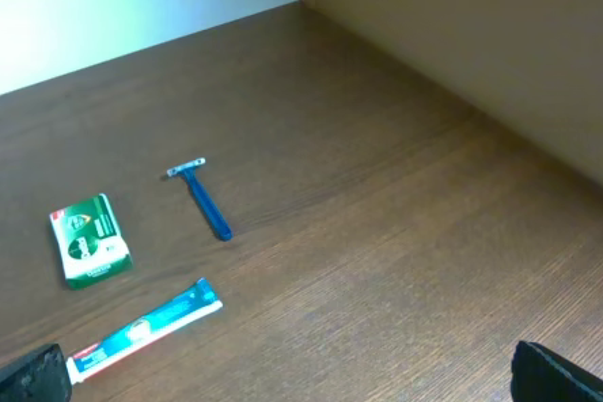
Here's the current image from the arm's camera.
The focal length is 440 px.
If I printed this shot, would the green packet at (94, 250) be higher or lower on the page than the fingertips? higher
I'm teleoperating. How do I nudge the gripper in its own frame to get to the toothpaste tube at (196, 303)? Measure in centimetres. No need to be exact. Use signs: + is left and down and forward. [+7, +16, +24]
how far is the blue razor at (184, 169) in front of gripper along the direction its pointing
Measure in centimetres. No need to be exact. 40
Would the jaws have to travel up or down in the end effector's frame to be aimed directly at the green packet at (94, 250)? down
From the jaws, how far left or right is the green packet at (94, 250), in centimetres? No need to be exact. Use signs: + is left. +17
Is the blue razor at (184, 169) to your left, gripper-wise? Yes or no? yes
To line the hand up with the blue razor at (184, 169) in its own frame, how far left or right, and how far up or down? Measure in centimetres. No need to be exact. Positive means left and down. [+11, +10]
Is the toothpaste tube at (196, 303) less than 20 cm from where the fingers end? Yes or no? no
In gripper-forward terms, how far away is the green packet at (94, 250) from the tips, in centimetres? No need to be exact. 28
